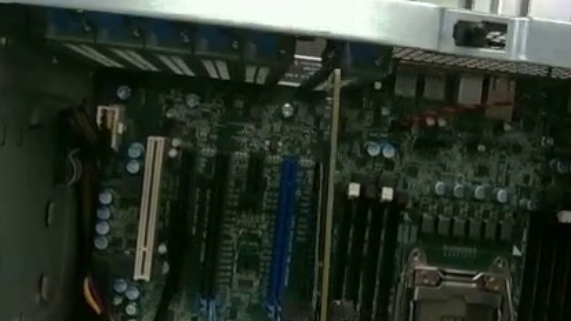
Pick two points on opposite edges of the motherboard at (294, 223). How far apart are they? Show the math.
Real size ~ 27.4 cm
Opposite edges: (93, 227), (528, 219)
Size in the image = sqrt((528 - 93)**2 + (227 - 219)**2) = 435 px
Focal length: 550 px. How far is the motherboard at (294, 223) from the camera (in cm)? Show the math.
Distance from the camera = focal length * real size / size in the image = 550 * 27.4 / 435 = 34.6 cm
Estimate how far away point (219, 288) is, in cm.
33.9
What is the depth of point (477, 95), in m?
0.32
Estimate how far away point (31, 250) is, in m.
0.26
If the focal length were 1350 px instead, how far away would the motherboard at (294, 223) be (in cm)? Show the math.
Distance from the camera = focal length * real size / size in the image = 1350 * 27.4 / 435 = 85.0 cm
